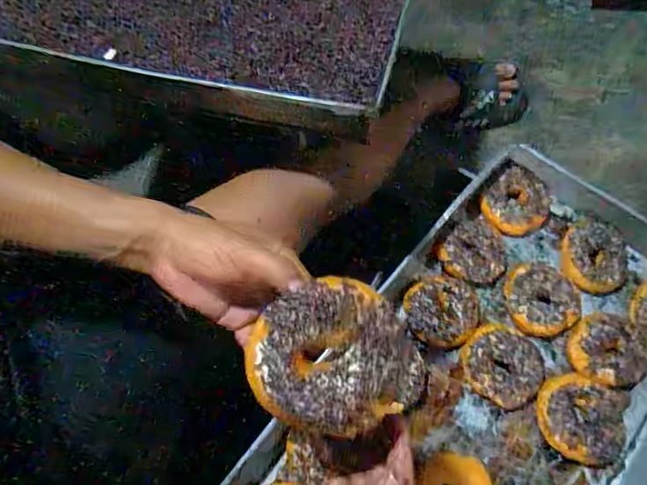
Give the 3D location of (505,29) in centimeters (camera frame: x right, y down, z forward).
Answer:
(39.5, -46.1, 108.1)

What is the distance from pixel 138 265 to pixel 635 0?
43.90 inches

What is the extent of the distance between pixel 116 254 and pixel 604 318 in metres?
0.590

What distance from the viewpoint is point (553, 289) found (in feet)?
2.167

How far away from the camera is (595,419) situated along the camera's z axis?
1.976 ft

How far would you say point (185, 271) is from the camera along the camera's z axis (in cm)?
36.0

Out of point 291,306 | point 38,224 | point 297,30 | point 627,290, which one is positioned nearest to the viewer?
point 291,306

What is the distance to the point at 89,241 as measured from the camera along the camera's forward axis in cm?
36.3

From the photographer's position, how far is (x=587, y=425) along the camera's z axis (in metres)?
0.600

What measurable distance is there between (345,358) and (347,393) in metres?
0.022

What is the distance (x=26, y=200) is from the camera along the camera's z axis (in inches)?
14.03

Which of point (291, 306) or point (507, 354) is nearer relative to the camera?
point (291, 306)

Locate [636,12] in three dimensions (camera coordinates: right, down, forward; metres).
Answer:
(0.646, -0.473, 1.025)

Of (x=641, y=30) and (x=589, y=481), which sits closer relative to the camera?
(x=589, y=481)

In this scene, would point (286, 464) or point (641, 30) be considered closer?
point (286, 464)

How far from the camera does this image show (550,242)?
70.7 centimetres

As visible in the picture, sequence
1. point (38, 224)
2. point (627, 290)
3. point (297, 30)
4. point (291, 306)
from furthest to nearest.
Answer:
point (627, 290) → point (297, 30) → point (38, 224) → point (291, 306)

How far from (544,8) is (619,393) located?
0.816 metres

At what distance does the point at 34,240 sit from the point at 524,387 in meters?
0.561

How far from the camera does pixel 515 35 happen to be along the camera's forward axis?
1075 mm

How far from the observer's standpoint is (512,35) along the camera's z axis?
107.9cm

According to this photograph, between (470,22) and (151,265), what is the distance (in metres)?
1.004

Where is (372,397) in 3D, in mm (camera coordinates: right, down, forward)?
(31, 100, 322)
